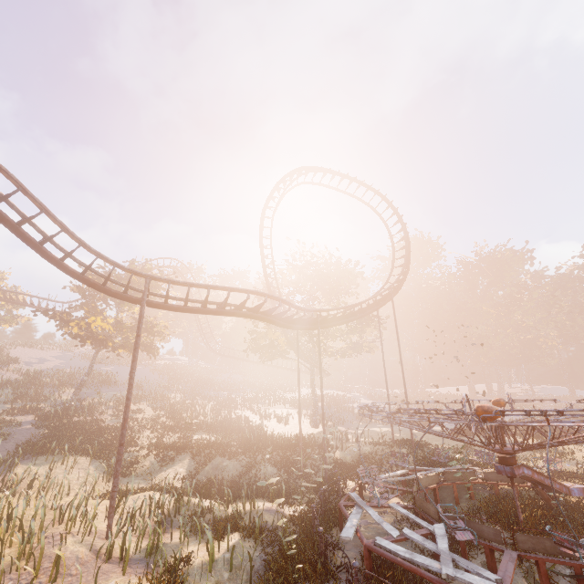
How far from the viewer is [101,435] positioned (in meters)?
22.2

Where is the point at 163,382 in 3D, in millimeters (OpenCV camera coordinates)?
(-18454, 13069, 42031)

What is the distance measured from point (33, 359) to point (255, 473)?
155ft

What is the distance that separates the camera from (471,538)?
6695 mm

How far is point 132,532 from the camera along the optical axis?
1084cm

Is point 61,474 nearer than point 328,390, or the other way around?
point 61,474

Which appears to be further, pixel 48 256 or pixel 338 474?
pixel 338 474

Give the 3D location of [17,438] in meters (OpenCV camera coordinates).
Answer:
(-18.59, 9.93, 19.80)

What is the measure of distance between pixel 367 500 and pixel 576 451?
16.1 metres

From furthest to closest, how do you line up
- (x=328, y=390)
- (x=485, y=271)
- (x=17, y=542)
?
1. (x=485, y=271)
2. (x=328, y=390)
3. (x=17, y=542)

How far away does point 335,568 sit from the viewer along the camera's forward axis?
7715 millimetres

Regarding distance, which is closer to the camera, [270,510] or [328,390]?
[270,510]

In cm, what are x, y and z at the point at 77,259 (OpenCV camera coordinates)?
(-967, -146, 1314)

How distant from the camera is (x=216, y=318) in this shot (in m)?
73.1

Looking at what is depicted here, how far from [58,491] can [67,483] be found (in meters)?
1.09

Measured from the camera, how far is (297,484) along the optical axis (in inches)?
601

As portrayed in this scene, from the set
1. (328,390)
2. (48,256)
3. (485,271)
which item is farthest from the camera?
(485,271)

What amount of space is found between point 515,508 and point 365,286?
58.6m

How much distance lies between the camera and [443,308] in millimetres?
69000

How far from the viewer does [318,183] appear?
89.1ft

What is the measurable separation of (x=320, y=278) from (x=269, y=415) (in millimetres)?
16156

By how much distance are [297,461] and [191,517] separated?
8344 millimetres

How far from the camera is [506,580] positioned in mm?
6191
